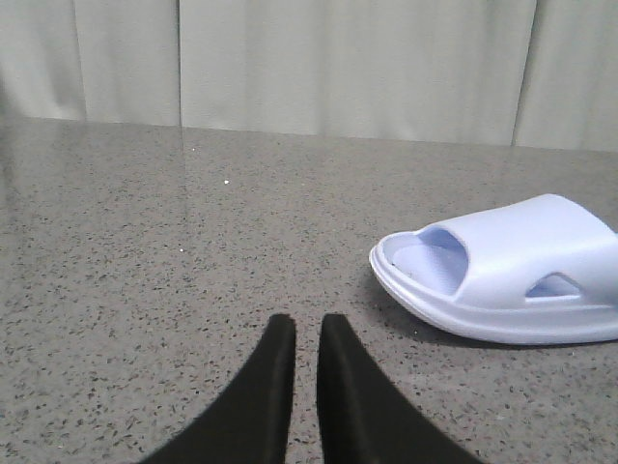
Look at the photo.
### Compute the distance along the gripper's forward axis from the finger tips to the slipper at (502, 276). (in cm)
12.2 cm.

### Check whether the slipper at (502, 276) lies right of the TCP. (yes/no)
Yes.

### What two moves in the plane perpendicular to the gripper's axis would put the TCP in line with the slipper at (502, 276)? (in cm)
Right 10.2 cm / down 4.7 cm.

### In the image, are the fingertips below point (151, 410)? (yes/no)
No.

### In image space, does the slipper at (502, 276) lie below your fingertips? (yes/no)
No.

